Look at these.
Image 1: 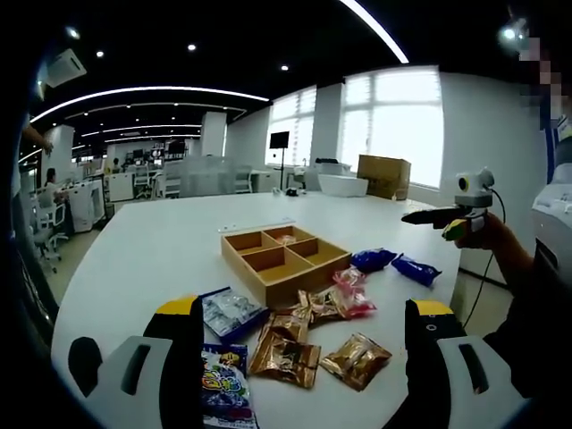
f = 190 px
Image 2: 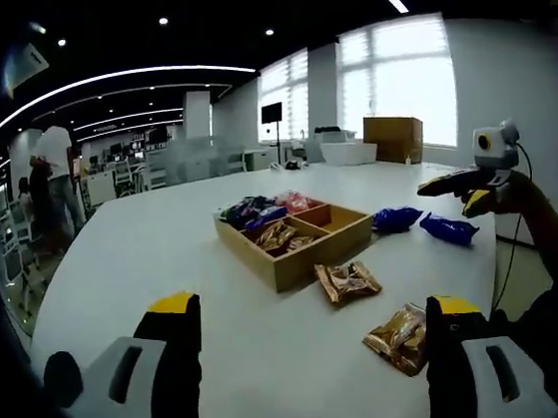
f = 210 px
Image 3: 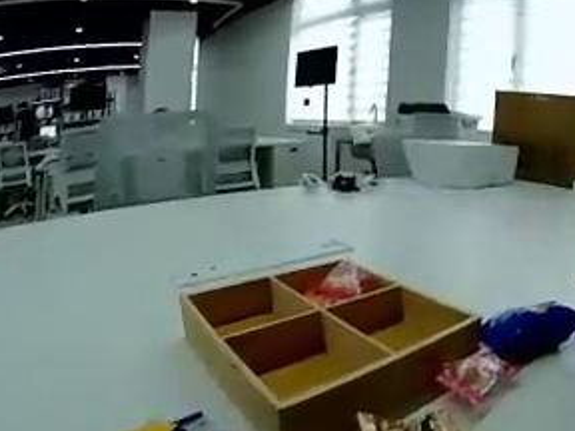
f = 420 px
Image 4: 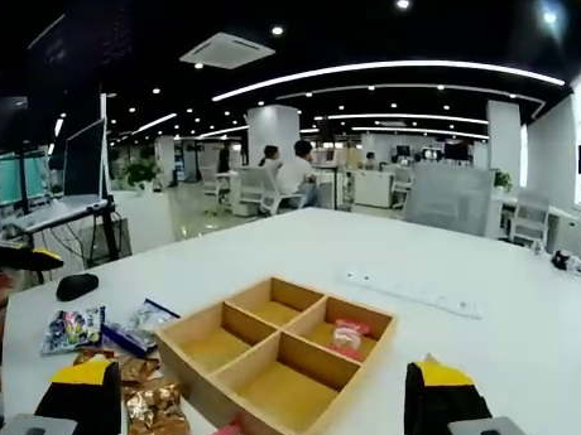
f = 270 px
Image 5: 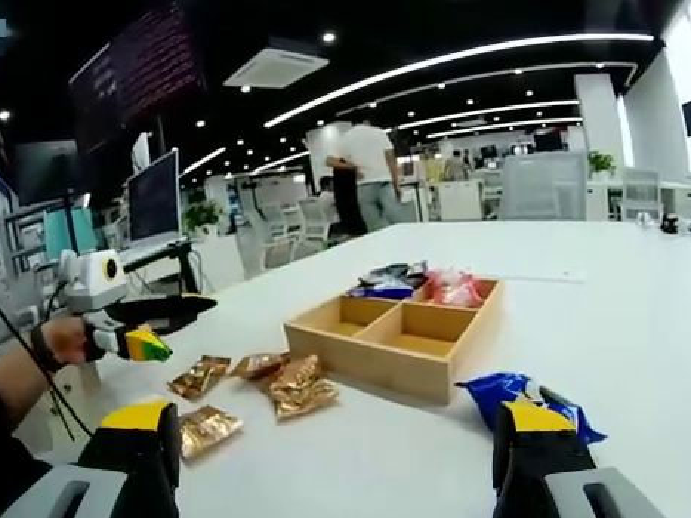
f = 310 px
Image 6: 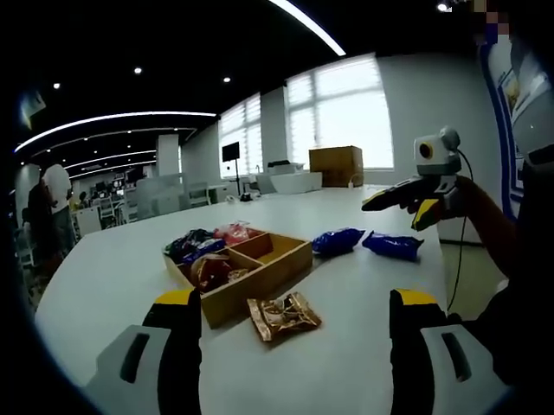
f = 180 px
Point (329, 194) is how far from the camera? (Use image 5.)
~366 centimeters
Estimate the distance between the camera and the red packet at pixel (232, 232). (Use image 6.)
~36 centimeters
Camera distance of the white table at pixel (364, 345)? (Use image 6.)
~13 centimeters
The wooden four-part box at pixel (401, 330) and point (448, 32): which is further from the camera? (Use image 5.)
Point (448, 32)
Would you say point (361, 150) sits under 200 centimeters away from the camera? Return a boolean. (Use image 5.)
False
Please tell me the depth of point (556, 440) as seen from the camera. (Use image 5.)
~6 centimeters
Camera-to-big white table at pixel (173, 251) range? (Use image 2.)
~35 centimeters
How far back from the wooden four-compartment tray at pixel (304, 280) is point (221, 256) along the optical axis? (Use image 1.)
~10 centimeters
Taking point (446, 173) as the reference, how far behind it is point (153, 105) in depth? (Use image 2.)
~410 centimeters
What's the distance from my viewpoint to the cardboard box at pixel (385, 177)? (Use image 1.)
~162 centimeters
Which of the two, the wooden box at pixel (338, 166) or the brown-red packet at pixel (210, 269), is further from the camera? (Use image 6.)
The wooden box
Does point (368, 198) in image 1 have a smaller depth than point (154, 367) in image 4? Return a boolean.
False
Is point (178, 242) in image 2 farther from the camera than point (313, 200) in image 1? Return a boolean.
False
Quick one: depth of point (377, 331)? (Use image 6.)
~14 centimeters
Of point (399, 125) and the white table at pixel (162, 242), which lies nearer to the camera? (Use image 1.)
The white table at pixel (162, 242)
